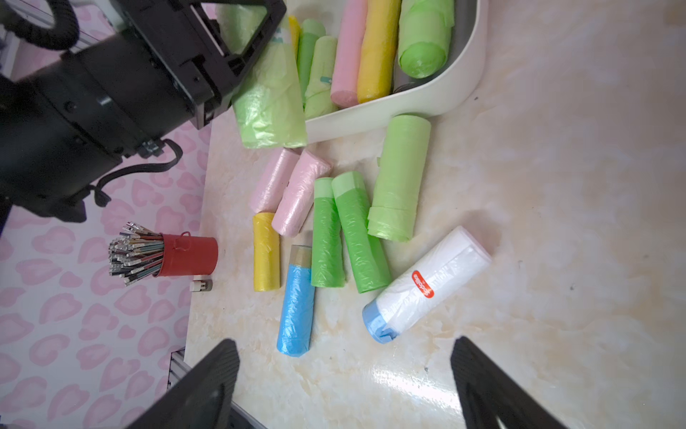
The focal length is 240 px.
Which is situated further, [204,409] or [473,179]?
[473,179]

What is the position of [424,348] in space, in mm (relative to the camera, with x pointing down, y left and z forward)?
(141, -96, 273)

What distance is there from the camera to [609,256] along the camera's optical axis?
0.194 m

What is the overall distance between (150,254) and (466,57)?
2.044 ft

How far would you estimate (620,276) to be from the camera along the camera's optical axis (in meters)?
0.189

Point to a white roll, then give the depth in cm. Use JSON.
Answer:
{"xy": [426, 282], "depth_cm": 24.2}

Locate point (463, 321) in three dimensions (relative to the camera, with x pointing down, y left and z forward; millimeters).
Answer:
(104, -130, 253)

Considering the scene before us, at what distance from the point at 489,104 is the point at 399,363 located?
295 mm

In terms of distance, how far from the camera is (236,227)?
0.570m

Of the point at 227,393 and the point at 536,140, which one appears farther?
the point at 536,140

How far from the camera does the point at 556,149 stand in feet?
0.732

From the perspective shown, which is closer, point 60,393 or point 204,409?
point 204,409

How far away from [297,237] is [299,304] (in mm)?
114

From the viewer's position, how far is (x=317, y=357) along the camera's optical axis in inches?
14.48

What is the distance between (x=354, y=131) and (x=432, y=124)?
4.29 inches

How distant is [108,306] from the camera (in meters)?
0.610

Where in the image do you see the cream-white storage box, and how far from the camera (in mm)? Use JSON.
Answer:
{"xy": [464, 84], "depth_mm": 246}

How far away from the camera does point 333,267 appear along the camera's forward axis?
0.334 meters

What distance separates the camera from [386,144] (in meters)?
0.287
